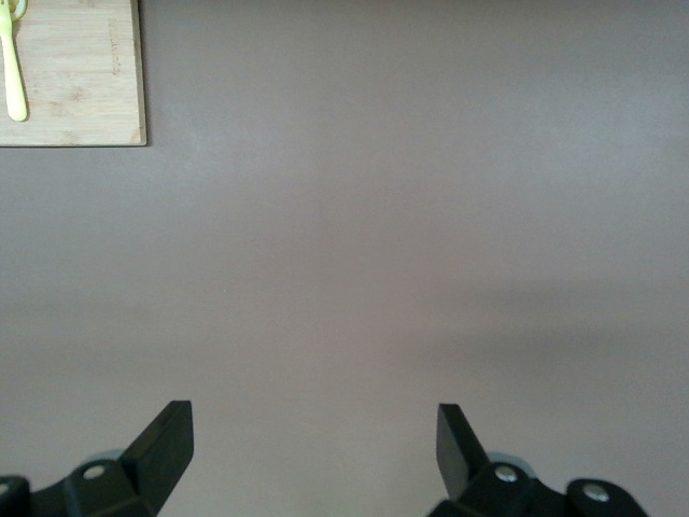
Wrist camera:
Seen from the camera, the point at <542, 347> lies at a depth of 59.9 centimetres.
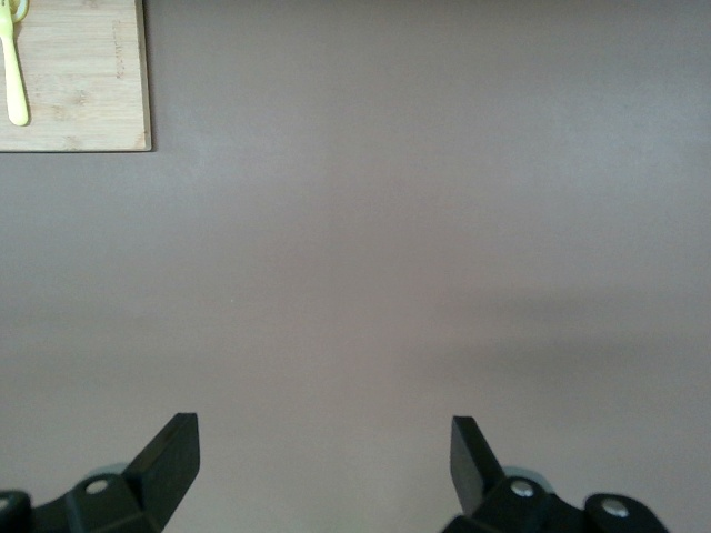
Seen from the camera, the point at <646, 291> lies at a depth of 58.2 centimetres.
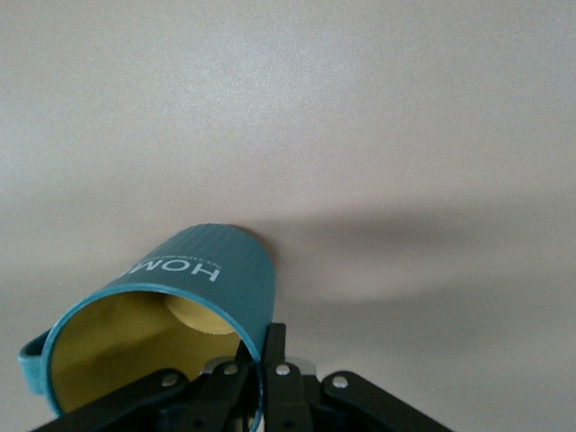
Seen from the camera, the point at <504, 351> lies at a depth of 21.8 centimetres.
